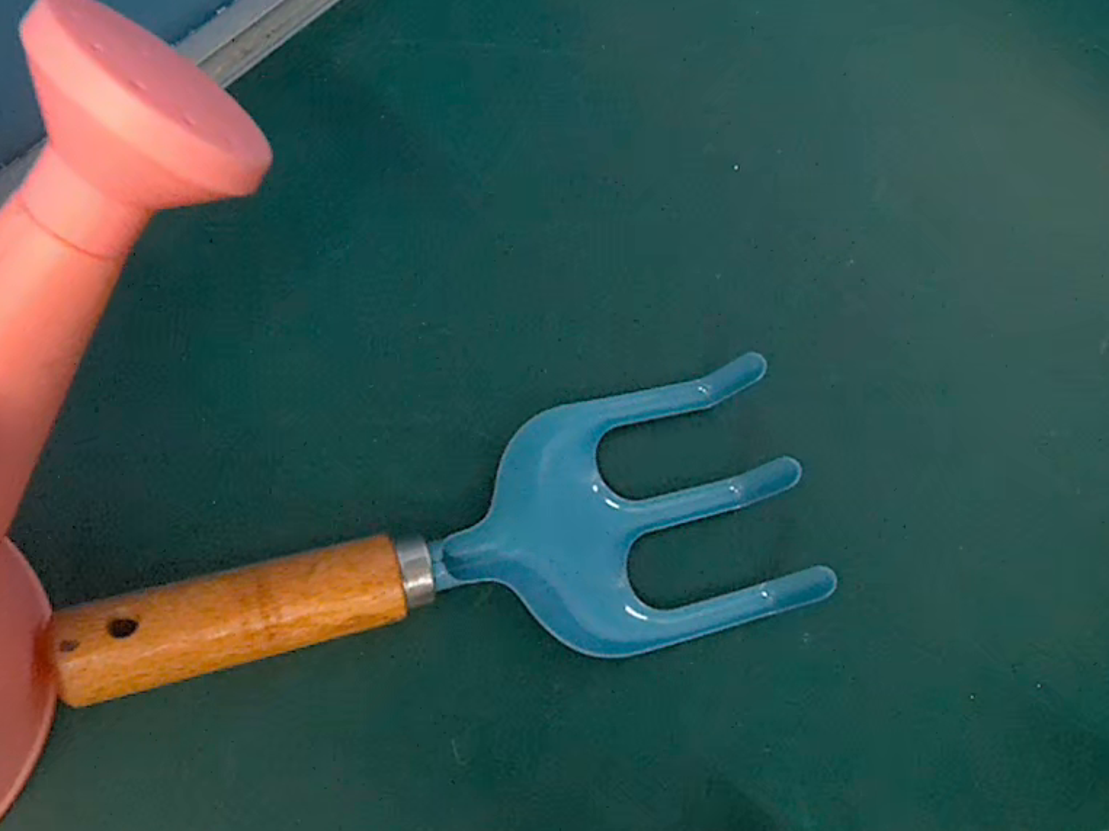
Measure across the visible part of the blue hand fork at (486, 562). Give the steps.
True size ≈ 19.7 cm
Endpoints: (60, 685), (799, 472)
Size in pixels = √((799 - 60)² + (685 - 472)²) = 769 px
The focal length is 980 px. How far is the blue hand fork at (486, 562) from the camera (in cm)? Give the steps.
Depth = focal length · true size / size in pixels = 980 · 19.7 / 769 = 25.1 cm
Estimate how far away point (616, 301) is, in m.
0.305
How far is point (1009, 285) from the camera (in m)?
0.348
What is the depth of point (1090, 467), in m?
0.334
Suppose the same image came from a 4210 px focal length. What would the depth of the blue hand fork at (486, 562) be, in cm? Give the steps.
Depth = focal length · true size / size in pixels = 4210 · 19.7 / 769 = 107.9 cm
